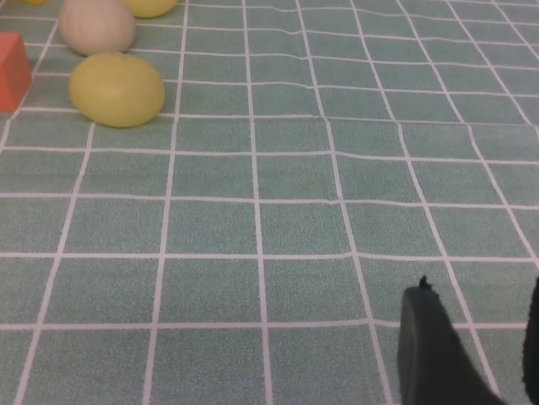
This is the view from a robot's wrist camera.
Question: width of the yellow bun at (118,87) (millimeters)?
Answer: I'd put it at 56 millimeters.

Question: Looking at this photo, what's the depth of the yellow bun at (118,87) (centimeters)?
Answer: Maybe 32.5 centimeters.

